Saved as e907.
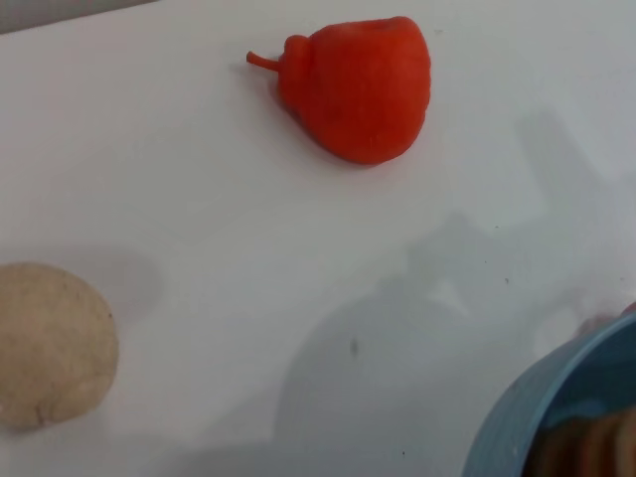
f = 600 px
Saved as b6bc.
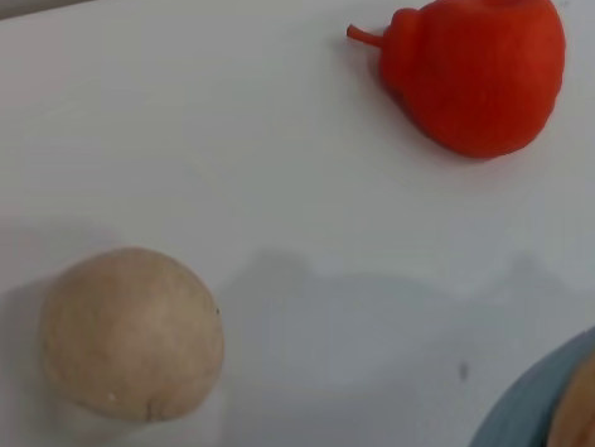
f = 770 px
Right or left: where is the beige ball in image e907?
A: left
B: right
A

